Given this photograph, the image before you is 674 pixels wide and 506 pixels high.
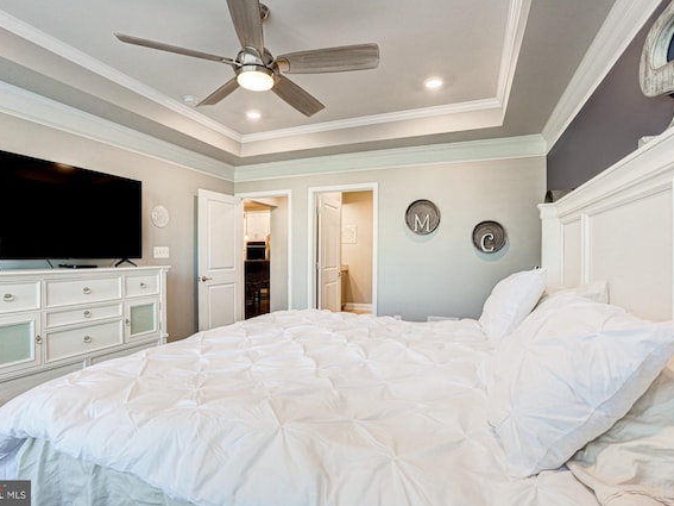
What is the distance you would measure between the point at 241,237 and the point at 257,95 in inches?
82.6

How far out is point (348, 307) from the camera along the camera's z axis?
7125 mm

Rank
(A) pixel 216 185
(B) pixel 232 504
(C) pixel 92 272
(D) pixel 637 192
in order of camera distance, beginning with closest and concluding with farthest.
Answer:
1. (B) pixel 232 504
2. (D) pixel 637 192
3. (C) pixel 92 272
4. (A) pixel 216 185

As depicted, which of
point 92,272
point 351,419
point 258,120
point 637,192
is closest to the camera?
point 351,419

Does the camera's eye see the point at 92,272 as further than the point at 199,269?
No

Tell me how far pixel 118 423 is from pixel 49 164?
2.53 meters

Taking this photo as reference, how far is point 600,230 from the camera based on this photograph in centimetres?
171

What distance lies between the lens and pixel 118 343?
282 centimetres

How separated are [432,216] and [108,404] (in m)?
3.46

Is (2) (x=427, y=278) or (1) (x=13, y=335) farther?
(2) (x=427, y=278)

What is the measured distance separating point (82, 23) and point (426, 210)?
3.35 metres

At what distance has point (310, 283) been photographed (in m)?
4.45

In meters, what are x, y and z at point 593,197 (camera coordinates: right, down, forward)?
(1.31, -0.29, 1.75)

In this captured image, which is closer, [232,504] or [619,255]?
[232,504]

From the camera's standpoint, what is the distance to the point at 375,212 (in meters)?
4.11

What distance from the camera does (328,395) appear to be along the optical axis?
3.82 ft

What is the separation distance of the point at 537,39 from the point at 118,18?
256 centimetres

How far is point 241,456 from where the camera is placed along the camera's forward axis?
872 mm

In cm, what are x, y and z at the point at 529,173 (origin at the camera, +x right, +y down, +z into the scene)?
(203, -84, 361)

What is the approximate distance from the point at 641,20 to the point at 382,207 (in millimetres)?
2686

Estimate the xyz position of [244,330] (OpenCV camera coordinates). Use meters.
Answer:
(-0.58, 0.48, 2.09)

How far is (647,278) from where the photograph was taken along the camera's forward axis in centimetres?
124

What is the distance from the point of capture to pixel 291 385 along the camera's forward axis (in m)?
1.26
